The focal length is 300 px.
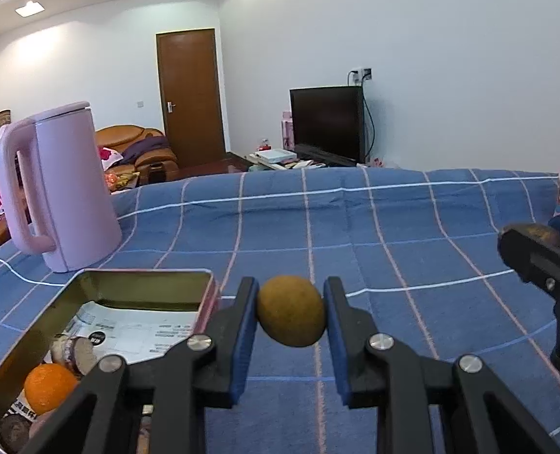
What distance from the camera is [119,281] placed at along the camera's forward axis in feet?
0.82

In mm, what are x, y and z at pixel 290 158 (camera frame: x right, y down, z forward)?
(79, -498, 2135)

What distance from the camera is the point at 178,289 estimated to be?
0.25 metres

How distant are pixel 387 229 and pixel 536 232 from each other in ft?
0.83

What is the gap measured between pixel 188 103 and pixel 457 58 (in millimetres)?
3707

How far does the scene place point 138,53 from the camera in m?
3.26

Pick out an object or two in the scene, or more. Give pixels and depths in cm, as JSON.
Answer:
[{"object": "open metal tin", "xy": [143, 278], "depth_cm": 24.5}, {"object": "blue checked tablecloth", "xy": [397, 229], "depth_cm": 36.0}, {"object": "pink kettle", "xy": [58, 187], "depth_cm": 29.4}, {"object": "round yellow-brown fruit", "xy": [290, 310], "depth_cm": 10.2}]

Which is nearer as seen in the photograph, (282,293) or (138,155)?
(282,293)

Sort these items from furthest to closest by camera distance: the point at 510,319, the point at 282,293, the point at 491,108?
the point at 491,108
the point at 510,319
the point at 282,293

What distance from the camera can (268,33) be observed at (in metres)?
2.39

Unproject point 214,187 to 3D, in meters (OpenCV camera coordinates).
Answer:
(-0.096, -0.056, 0.421)

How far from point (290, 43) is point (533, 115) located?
1.98 metres

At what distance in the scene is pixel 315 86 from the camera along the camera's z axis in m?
2.01

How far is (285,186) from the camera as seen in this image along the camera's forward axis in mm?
406

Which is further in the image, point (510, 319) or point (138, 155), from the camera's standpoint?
point (138, 155)

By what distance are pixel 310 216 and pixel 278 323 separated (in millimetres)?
288

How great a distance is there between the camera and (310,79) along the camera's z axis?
2.03m

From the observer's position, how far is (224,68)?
3.78 m
